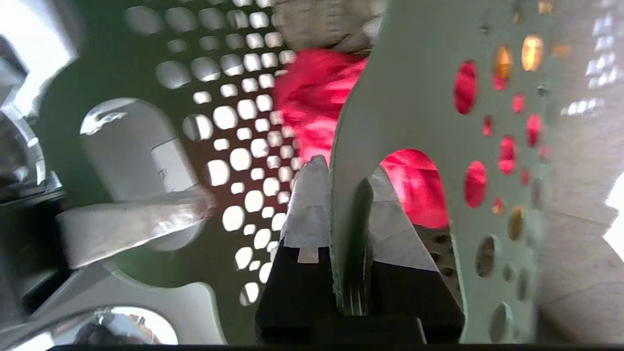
- depth of pixel (x=596, y=325)
(a) 12.9 cm
(b) 42.7 cm
(c) 23.5 cm
- b
- depth of pixel (x=592, y=301)
(a) 42.1 cm
(b) 26.0 cm
- a
- depth of pixel (x=604, y=300)
(a) 19.3 cm
(b) 41.2 cm
- b
- depth of pixel (x=608, y=326)
(a) 41.9 cm
(b) 88.8 cm
(c) 188.1 cm
(d) 19.8 cm
- a
